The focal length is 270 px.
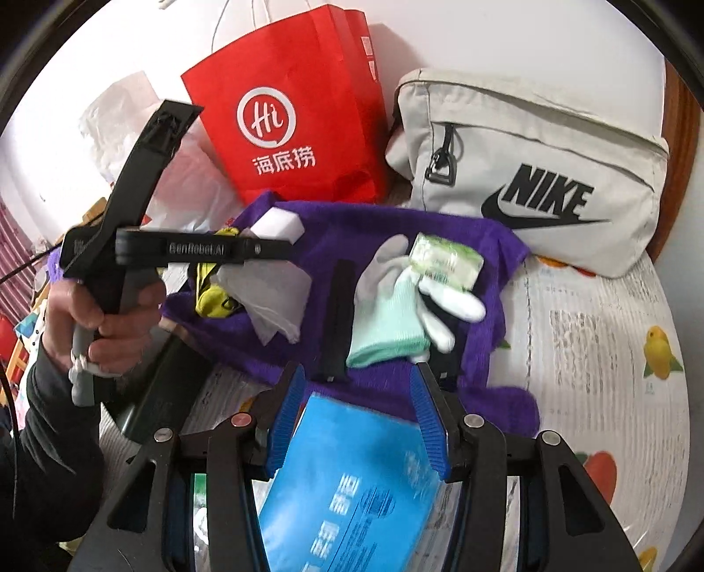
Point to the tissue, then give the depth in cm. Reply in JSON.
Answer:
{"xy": [277, 295], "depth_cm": 24.9}

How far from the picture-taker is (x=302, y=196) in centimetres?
34.8

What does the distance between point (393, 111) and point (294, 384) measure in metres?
0.353

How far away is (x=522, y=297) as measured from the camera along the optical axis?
22.4cm

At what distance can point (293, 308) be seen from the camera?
0.249 metres

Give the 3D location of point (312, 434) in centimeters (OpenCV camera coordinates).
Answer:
(-2.5, 7.5, 13.6)

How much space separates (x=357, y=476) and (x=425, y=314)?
0.407ft

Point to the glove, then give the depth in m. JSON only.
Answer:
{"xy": [392, 317], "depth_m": 0.198}

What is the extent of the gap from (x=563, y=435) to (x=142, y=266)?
302mm

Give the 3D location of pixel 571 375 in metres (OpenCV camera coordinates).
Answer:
(0.178, 0.063, 0.168)

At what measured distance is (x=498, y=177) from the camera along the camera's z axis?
0.210m

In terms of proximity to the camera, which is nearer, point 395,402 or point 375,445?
point 375,445

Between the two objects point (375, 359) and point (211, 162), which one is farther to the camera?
point (211, 162)

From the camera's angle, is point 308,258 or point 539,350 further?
point 308,258

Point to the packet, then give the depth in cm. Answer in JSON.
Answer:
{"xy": [445, 260], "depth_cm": 19.1}

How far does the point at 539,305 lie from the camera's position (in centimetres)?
21.4

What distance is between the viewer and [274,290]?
0.250 meters

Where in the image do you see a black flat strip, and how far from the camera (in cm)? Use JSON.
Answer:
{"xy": [339, 317], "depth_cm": 24.8}

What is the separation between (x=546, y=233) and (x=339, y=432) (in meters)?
0.254

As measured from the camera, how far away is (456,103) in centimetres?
19.7

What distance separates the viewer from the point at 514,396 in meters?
0.151

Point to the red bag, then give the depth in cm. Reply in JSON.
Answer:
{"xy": [299, 106], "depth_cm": 24.2}
